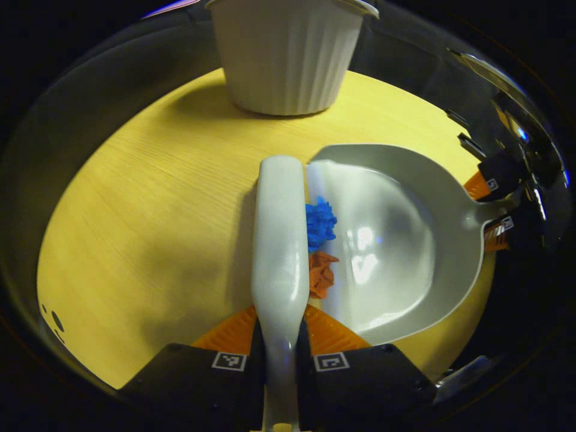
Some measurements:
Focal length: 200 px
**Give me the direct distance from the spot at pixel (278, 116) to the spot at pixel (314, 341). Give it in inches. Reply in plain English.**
Around 12 inches.

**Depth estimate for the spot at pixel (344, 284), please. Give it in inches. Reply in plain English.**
6 inches.

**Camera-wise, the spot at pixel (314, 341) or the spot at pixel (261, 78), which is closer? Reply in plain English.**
The spot at pixel (314, 341), by the look of it.

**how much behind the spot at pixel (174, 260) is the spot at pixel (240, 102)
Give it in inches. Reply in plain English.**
3 inches more distance.

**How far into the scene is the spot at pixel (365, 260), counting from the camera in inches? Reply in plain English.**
That's 7 inches.

